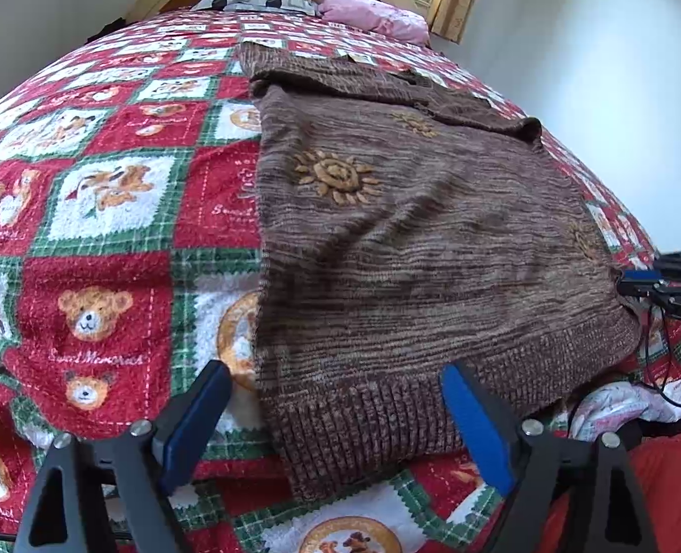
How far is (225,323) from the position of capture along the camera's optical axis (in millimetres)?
127

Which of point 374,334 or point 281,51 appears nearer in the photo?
point 374,334

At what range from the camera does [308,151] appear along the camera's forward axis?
0.194 m

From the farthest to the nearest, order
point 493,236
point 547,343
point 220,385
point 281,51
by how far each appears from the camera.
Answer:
1. point 281,51
2. point 493,236
3. point 547,343
4. point 220,385

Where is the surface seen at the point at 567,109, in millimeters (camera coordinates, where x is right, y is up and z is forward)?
(1389, 1028, 1281)

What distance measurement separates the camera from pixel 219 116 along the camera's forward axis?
0.212 meters

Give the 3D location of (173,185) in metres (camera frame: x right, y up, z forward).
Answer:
(-0.094, 0.052, 0.151)

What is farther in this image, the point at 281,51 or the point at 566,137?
the point at 566,137

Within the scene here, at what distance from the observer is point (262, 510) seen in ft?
0.310

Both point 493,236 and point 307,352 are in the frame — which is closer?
point 307,352

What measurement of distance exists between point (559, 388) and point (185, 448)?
0.193 m

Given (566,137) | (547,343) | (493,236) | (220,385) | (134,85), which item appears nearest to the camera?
(220,385)

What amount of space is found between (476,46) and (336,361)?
250.9cm

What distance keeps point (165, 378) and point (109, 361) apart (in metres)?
0.030

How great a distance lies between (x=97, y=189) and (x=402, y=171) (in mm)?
204

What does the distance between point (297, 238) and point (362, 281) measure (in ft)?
0.121

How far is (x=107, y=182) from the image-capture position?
13.7 centimetres

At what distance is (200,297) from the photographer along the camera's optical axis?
130 millimetres

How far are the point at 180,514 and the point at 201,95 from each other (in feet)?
1.059

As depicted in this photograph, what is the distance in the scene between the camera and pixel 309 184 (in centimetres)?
17.5

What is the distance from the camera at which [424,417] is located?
0.117 metres

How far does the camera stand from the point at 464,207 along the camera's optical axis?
0.208m

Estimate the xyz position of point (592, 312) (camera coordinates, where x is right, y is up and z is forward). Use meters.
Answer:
(0.204, -0.028, 0.185)
